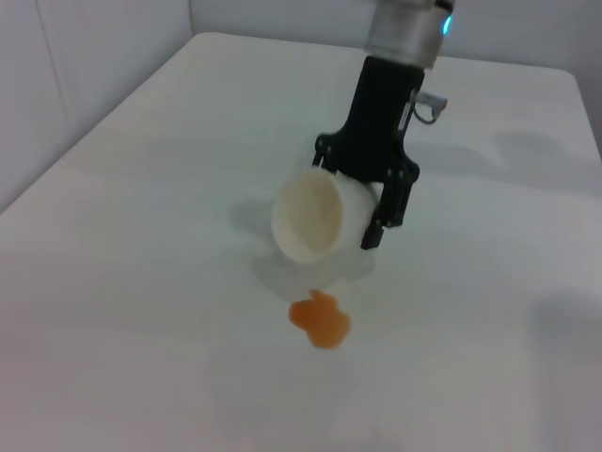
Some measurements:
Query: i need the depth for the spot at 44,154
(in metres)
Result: 0.626 metres
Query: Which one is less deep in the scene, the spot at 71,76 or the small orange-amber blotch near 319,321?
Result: the small orange-amber blotch near 319,321
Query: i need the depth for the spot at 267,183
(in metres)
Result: 0.621 metres
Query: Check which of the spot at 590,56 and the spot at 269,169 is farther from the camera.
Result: the spot at 590,56
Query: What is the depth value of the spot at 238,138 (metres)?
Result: 0.694 metres
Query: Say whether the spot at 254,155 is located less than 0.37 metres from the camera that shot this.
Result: no
